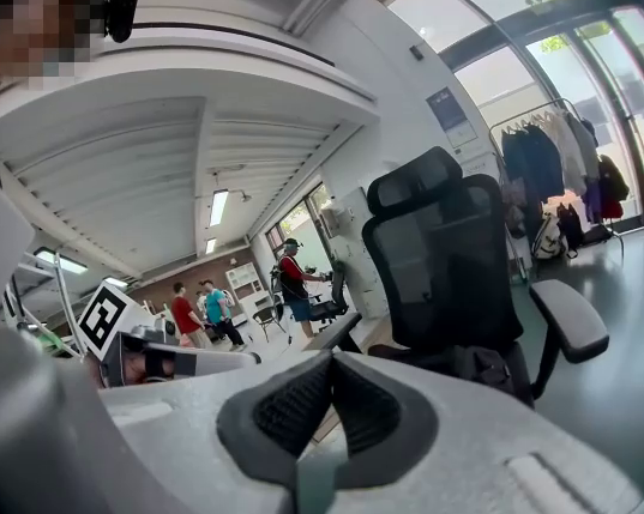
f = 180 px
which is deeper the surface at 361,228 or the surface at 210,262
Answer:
surface at 210,262
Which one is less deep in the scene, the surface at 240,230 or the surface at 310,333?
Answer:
surface at 310,333
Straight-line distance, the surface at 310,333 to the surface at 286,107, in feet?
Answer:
9.2
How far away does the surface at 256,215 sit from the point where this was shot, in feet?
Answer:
14.9
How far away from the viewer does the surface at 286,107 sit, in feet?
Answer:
5.2
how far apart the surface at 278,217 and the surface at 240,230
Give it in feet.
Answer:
3.6
